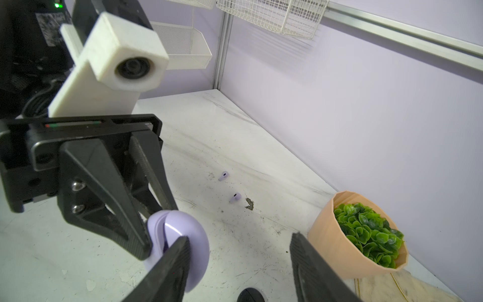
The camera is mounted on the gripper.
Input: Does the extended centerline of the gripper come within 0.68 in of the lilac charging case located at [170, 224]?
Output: No.
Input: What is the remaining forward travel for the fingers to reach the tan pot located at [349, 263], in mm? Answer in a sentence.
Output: Along the tool axis, the tan pot located at [349, 263] sits beyond the tool tip by 111 mm.
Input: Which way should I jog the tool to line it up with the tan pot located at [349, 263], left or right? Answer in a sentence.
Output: In this image, the tan pot located at [349, 263] sits on the gripper's right.
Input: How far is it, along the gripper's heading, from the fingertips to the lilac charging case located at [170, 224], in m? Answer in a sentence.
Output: To be level with the lilac charging case located at [170, 224], the gripper must still advance 0.012 m.
